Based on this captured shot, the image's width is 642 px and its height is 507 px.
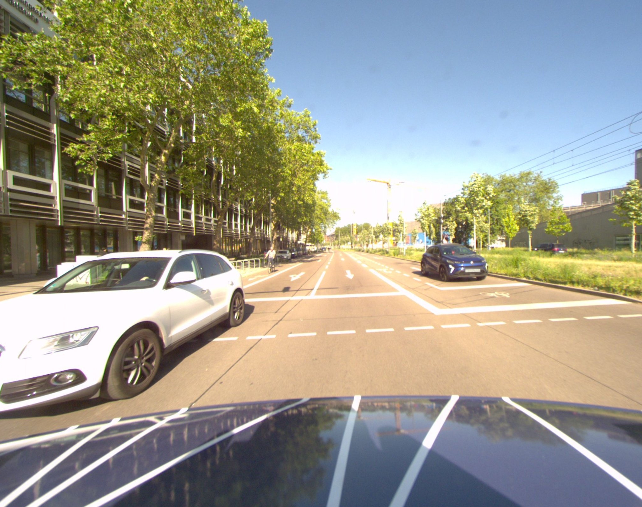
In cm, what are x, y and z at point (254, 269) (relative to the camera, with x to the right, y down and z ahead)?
(-534, 131, 2502)

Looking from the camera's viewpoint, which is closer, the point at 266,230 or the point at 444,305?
the point at 444,305

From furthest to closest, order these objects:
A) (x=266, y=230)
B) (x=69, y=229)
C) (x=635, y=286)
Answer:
(x=266, y=230) → (x=69, y=229) → (x=635, y=286)

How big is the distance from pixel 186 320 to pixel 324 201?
205ft

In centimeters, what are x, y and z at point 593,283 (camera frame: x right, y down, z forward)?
(877, 97, 820)

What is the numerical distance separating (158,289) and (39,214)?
1641cm

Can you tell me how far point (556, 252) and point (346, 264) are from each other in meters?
18.6

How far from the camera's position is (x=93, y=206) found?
836 inches

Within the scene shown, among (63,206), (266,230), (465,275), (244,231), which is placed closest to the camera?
(465,275)

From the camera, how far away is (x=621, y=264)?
49.3 feet

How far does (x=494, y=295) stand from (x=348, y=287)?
221 inches

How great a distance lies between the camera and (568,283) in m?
8.79

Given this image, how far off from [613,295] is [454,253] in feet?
20.2

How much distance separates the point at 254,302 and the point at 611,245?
50.8 meters

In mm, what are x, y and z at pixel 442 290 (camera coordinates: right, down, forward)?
(4493, 1339, 10069)

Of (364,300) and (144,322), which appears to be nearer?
(144,322)

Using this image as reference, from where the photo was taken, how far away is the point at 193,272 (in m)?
5.10

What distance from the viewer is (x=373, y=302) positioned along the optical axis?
862 centimetres

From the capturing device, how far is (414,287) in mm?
11027

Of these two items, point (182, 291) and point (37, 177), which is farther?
point (37, 177)

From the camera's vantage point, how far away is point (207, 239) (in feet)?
131

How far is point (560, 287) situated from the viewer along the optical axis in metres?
8.42

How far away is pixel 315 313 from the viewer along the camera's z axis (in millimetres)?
7674
